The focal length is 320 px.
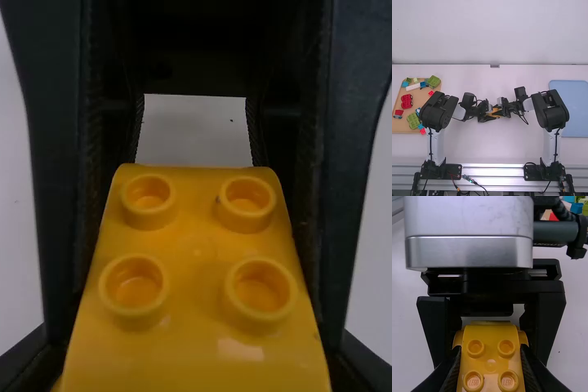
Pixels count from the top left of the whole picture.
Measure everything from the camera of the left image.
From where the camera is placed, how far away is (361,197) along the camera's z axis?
0.057m

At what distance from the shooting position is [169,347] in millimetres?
47

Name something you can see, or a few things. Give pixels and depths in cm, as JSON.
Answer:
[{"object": "yellow block", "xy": [198, 246], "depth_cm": 5.6}]

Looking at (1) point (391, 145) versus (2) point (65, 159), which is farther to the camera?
(1) point (391, 145)

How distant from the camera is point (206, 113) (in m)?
0.167

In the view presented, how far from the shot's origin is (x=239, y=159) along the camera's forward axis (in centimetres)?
14.8

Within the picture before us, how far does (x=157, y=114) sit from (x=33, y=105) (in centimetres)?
11.3

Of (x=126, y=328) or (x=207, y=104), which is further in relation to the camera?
(x=207, y=104)

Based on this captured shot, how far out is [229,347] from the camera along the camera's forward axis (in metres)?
0.048

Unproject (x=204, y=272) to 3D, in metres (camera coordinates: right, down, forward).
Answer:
(0.001, 0.013, 0.053)

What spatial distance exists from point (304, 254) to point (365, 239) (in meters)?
0.076

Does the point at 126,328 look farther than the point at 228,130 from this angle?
No

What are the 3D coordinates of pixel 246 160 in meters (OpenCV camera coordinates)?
(0.023, -0.016, 0.147)

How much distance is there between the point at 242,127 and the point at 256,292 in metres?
0.120

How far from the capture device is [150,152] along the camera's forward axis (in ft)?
0.485

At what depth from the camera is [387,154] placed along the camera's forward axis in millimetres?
153

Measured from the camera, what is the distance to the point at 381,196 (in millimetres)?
136

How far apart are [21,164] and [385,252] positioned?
15.4cm
